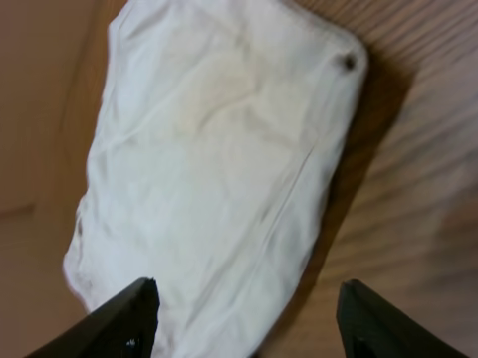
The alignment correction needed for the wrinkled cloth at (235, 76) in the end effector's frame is 0.3 in left and 1.9 in up.
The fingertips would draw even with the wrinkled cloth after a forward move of 4.9 in.
